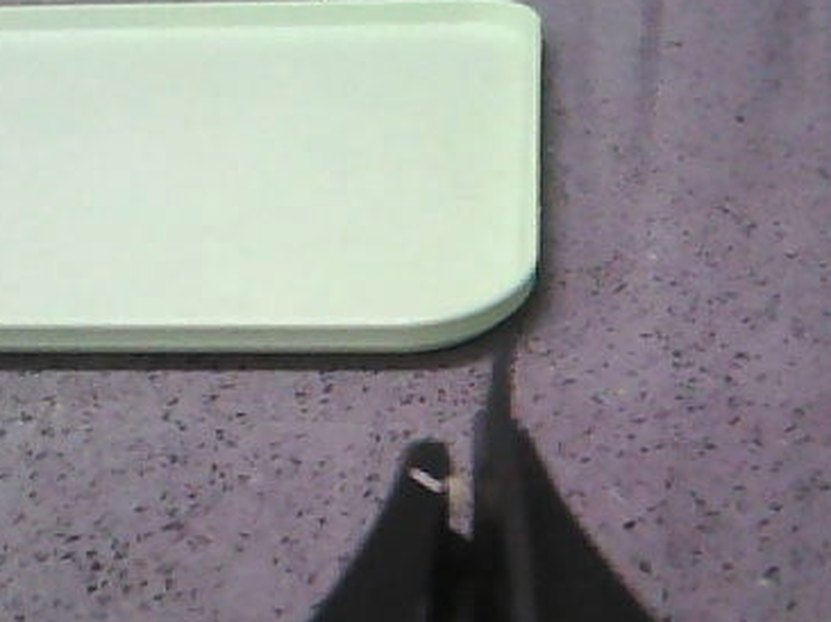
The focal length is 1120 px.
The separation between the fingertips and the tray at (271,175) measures 27 centimeters.
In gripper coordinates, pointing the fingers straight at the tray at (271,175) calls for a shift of 6 centimeters to the left and 5 centimeters down.
